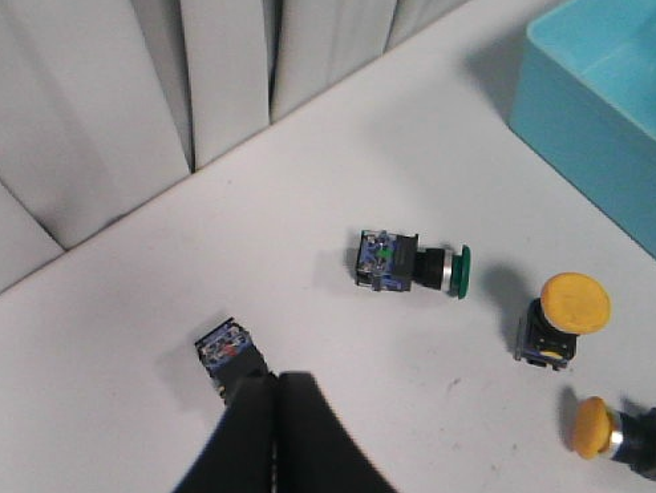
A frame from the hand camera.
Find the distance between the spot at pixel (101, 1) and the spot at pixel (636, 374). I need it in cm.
40.3
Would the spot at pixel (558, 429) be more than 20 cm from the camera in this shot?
yes
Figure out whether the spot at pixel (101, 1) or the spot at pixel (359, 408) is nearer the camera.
spot at pixel (101, 1)
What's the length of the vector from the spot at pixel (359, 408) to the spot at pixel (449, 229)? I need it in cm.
15.3
